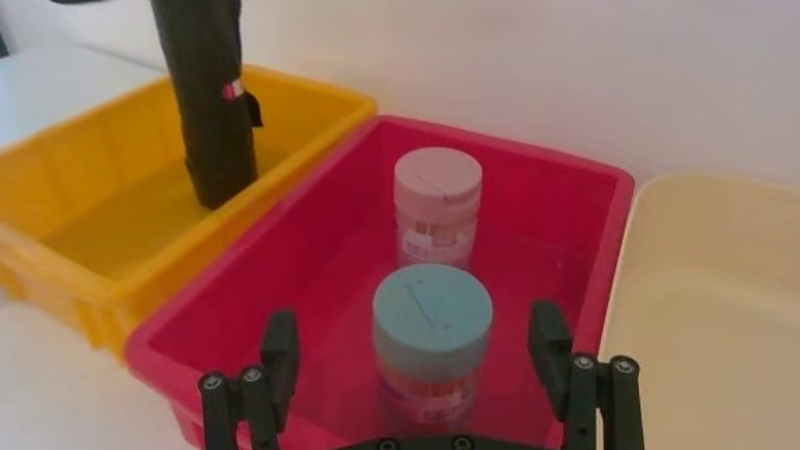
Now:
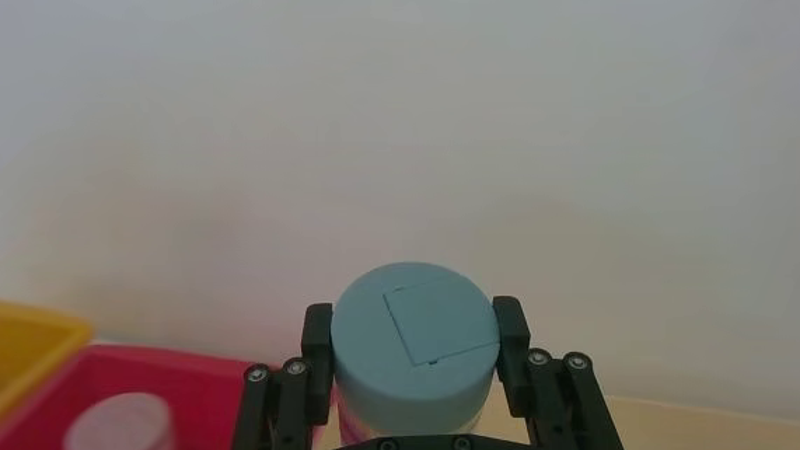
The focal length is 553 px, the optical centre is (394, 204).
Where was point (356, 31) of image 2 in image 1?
out of view
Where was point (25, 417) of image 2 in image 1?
[341, 158]
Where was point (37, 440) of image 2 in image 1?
[345, 184]
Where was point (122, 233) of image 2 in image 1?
[401, 22]
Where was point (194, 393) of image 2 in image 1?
hidden
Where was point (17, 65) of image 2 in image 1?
out of view
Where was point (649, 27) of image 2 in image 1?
out of view
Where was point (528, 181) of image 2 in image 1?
out of view
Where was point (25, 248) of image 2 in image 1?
[302, 36]
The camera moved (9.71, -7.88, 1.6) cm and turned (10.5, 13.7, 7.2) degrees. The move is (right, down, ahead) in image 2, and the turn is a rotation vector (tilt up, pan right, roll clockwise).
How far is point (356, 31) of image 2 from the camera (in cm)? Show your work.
Same point in image 1: out of view, so can't triangulate
Depth ≈ 31.2 cm
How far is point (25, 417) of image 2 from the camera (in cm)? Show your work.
Same point in image 1: (341, 158)
Lens distortion: small
Corrected for the turn = (341, 158) rotated by (-10.5, -13.7, -7.2) degrees = (202, 276)
Shift in x = 202 - 25 = 177 px
Pixels from centre = 202 - 394 = -192 px
Depth = (focal length × move right - pixels from centre × move ahead) / shift = (553 × 9.71 - (-192) × 1.6) / 177 = (5369.63 - (-307.2)) / 177 = 5676.83 / 177 = 32.1 cm
